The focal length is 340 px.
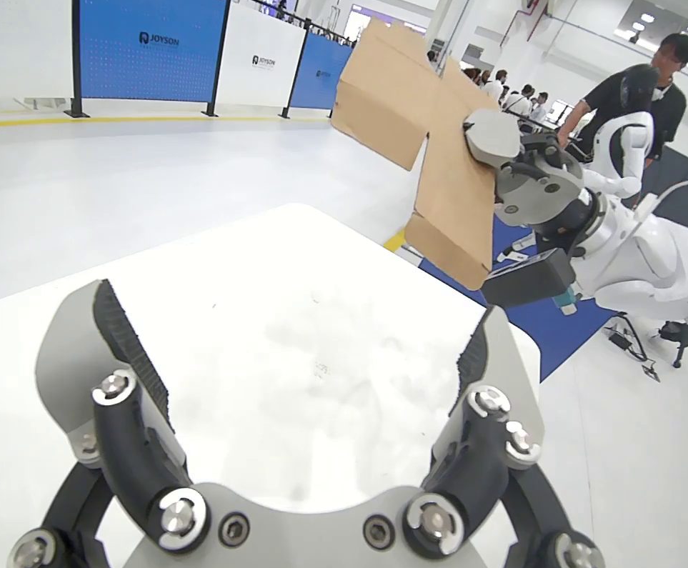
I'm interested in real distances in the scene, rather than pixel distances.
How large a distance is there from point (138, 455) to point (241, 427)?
11.35 inches

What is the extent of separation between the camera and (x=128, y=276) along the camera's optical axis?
1.380ft

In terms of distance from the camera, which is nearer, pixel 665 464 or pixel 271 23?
pixel 665 464

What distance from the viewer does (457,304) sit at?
69.3cm

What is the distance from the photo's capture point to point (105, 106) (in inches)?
102.95

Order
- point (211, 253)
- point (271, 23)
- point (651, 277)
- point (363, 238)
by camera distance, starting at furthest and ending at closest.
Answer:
point (271, 23) → point (363, 238) → point (211, 253) → point (651, 277)

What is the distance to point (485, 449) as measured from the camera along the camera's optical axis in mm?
75

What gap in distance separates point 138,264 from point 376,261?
44.1 cm

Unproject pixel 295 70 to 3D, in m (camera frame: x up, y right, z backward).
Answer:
(2.643, -0.594, -4.180)

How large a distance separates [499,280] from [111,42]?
3242mm

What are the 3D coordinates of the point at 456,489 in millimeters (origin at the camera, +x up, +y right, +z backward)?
(-40, 22, -67)

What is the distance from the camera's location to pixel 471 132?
285 mm

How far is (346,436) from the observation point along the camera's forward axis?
367 mm

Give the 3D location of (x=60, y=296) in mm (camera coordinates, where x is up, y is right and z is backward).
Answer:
(-14, -328, -352)

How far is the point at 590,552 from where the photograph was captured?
66mm

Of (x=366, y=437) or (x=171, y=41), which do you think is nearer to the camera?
(x=366, y=437)

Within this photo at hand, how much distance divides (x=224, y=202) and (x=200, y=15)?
1.977m

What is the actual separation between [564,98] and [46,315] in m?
7.624

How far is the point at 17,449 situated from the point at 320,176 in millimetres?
3154

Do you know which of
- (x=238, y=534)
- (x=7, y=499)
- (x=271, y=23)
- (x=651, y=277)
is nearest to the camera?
(x=238, y=534)

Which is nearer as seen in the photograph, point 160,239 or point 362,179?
point 160,239

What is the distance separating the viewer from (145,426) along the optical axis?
70mm

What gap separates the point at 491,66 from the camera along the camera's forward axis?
6.258 meters
